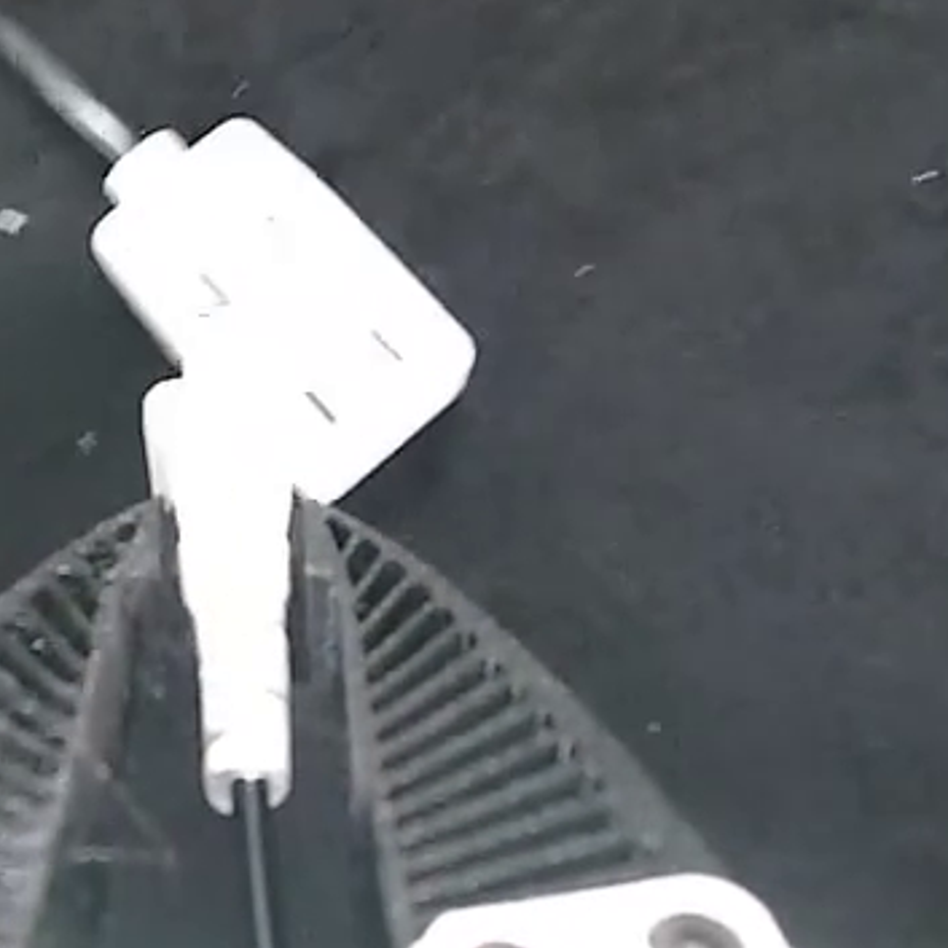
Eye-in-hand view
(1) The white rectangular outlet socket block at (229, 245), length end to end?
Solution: Roughly 5 cm
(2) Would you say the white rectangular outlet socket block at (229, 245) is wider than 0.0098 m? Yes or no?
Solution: Yes
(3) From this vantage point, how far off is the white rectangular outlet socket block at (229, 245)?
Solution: Roughly 16 cm
